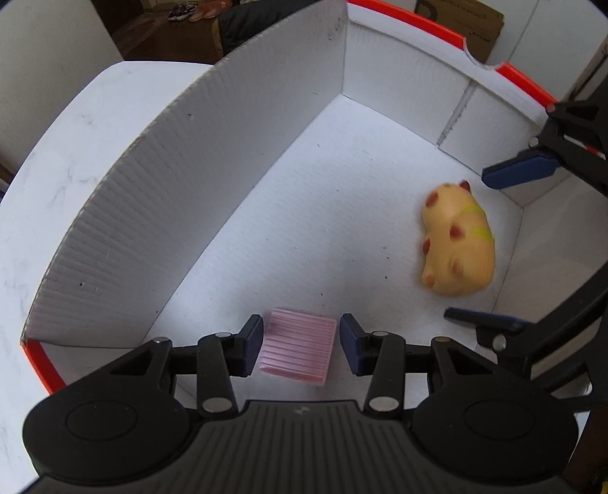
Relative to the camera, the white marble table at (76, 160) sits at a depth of 23 centimetres.
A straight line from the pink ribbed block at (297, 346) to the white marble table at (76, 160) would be 31 centimetres long.
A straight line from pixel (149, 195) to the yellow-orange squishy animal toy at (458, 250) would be 16 centimetres long.
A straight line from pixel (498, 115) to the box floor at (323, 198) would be 14 centimetres long.
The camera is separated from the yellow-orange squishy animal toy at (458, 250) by 14 centimetres.
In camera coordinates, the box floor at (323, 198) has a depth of 20 centimetres.
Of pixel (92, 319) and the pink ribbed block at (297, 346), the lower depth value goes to pixel (92, 319).
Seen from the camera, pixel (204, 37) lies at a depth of 143 centimetres.
